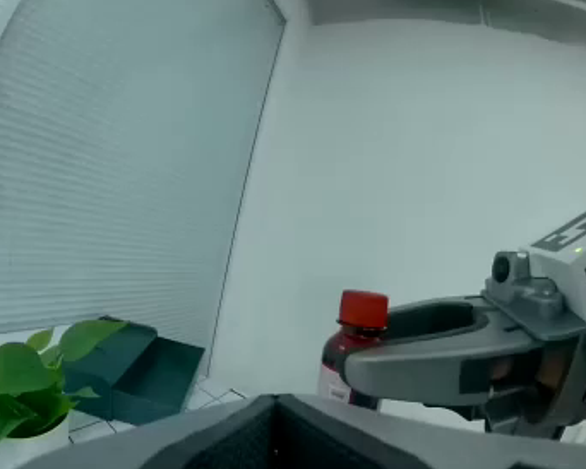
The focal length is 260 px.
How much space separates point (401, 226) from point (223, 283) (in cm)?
87.0

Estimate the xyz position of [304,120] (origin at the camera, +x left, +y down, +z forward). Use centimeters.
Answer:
(-5.9, -56.2, 124.6)

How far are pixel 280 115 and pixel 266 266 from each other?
77.5cm

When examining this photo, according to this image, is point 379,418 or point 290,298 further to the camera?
point 290,298

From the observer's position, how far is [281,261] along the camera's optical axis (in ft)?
3.823

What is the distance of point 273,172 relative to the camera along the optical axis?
1.258 metres

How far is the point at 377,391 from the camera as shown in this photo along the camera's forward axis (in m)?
0.121

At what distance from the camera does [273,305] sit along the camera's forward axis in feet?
3.751

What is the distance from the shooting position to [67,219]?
1.880 ft

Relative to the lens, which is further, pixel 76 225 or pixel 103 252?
pixel 103 252

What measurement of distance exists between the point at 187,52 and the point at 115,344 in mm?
1012

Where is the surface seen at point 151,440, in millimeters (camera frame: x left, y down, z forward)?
(42, 61, 55)

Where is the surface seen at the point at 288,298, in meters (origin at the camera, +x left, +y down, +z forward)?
(0.017, 0.285, 1.123)

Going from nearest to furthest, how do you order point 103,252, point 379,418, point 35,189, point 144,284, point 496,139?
point 379,418
point 35,189
point 103,252
point 144,284
point 496,139

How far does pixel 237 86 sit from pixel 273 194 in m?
0.537

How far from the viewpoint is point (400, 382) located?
11.6cm

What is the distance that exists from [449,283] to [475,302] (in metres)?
0.893

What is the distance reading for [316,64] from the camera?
127.6cm

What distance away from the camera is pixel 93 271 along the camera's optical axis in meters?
0.656

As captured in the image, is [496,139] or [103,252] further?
[496,139]

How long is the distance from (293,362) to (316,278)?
0.392m

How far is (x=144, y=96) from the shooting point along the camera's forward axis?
0.735 meters

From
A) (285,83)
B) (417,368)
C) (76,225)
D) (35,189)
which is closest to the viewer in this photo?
(417,368)
